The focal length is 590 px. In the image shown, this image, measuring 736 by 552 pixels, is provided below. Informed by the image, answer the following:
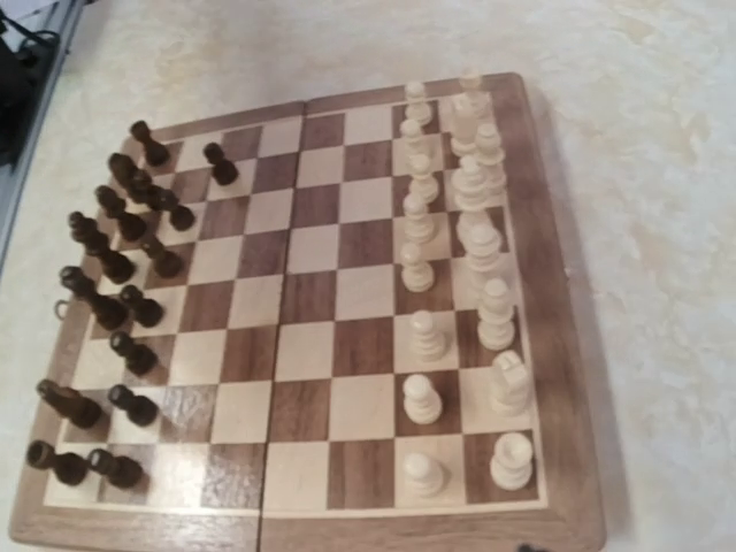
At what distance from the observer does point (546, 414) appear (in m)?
0.243

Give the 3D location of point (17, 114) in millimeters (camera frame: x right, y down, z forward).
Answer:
(-335, -157, 510)

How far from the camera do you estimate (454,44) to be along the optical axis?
43.3cm

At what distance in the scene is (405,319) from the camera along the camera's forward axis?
28.3 centimetres

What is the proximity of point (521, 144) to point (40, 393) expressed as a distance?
11.44 inches

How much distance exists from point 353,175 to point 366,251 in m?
0.057

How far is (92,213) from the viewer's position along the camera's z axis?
41.6cm

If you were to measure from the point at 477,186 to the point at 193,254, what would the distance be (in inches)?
6.71

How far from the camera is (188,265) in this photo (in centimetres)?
33.2

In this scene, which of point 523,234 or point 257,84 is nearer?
point 523,234

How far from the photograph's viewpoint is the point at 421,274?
28.1 cm

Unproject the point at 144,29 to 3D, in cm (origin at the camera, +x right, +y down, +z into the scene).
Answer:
(-22.6, -25.6, 56.0)

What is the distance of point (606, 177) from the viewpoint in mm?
334

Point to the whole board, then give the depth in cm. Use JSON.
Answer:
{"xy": [332, 288], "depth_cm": 30.1}

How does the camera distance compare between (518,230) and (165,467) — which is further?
(518,230)

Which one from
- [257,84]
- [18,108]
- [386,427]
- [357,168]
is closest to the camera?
[386,427]

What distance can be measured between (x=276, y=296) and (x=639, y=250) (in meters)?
0.199

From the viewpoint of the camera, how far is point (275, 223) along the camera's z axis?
0.334 m
